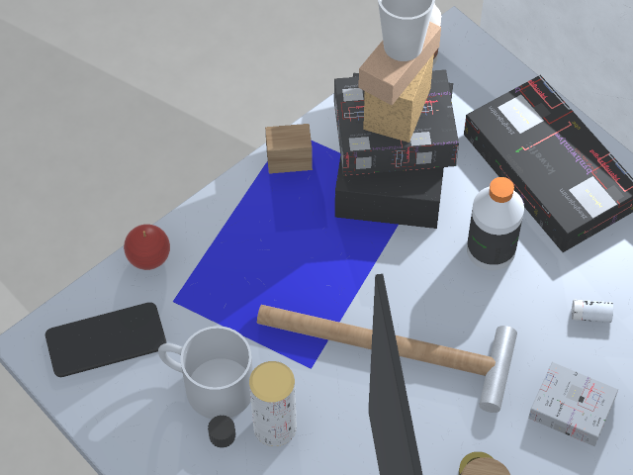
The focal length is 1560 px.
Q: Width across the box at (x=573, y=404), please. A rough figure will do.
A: 9 centimetres
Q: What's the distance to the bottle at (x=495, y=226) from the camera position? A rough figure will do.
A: 196 centimetres
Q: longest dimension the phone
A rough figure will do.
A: 15 centimetres
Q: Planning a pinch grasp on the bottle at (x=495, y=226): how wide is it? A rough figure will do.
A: 6 centimetres
